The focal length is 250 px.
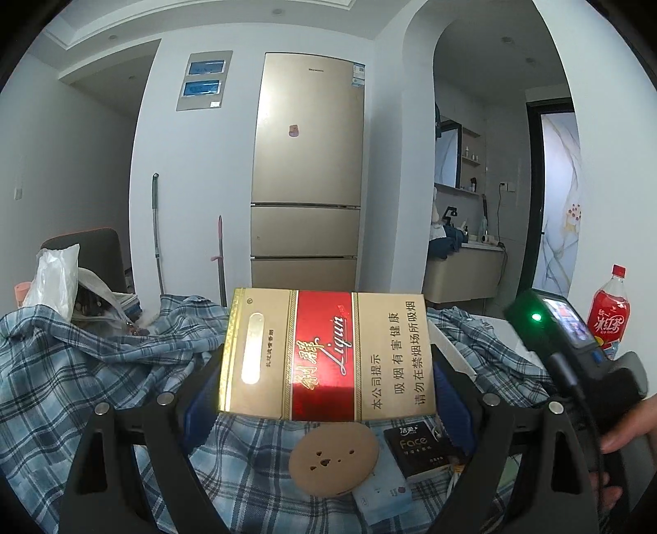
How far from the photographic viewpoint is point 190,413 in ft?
0.208

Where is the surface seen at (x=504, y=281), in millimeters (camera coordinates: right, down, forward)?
(1519, 40, 1807)

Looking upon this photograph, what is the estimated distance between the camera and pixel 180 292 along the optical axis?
1540 mm

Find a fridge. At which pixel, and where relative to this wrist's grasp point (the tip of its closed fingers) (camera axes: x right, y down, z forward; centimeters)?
(308, 173), offset (-9.2, -51.2, 96.2)

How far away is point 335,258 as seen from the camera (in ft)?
4.058

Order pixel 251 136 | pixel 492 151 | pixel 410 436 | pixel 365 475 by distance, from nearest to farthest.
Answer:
pixel 365 475
pixel 410 436
pixel 251 136
pixel 492 151

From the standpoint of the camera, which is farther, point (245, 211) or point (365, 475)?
point (245, 211)

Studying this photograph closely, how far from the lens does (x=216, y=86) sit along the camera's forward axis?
1215mm

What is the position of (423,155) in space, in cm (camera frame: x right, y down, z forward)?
(55.5, -70.8, 128.3)

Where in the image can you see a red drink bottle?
[610,308]

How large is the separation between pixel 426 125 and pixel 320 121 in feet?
2.214

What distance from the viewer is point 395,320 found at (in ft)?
0.347

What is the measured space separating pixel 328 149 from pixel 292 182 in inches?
9.32

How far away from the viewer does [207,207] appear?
4.760ft

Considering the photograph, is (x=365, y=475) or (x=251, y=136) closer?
(x=365, y=475)

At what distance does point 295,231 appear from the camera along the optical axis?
1.155 m

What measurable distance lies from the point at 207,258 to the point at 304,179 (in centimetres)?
87.6

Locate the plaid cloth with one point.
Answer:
[82, 370]

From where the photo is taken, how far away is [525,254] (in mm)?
1597

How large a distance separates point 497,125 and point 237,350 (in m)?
2.659
